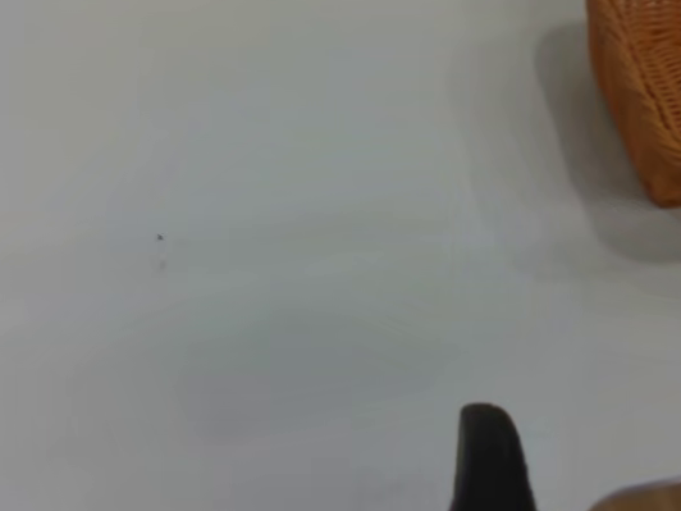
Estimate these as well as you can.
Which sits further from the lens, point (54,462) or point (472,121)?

Point (472,121)

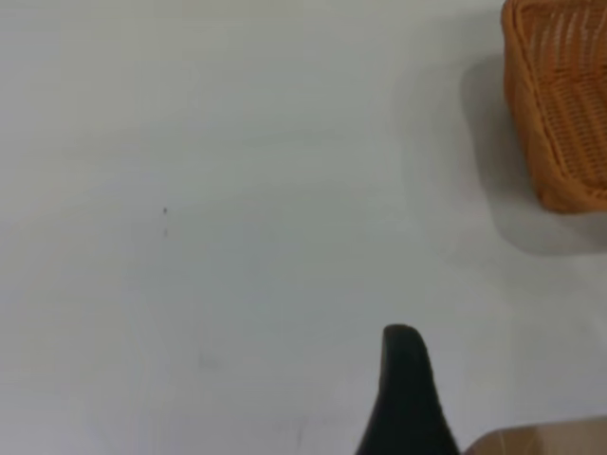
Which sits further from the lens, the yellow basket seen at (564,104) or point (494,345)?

The yellow basket seen at (564,104)

